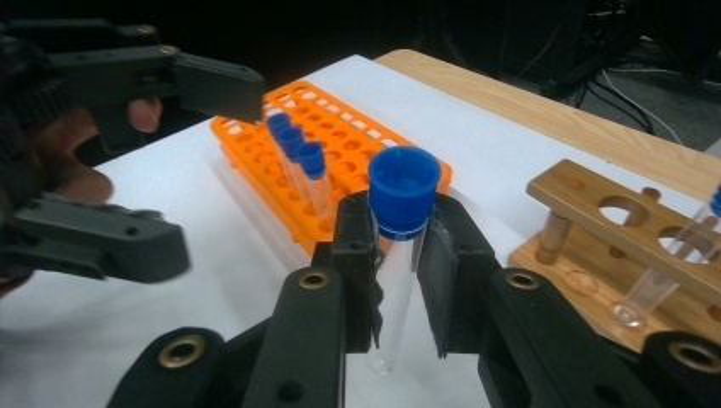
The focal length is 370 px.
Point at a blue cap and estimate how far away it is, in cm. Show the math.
Location: (403, 169)
Endpoints: (404, 147), (404, 233)
Apparent span = 233 - 147 = 86 px
Actual span ≈ 1.7 cm
Depth = focal length × actual span / apparent span = 370 × 1.7 / 86 = 7.3 cm
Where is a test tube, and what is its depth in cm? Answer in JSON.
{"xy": [692, 247], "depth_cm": 16.8}
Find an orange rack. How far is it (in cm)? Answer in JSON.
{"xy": [351, 135], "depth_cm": 34.1}
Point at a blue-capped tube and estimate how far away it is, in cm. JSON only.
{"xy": [312, 157], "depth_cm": 21.2}
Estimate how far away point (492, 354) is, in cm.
7.3
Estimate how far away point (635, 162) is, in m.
0.364
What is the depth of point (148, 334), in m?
0.276
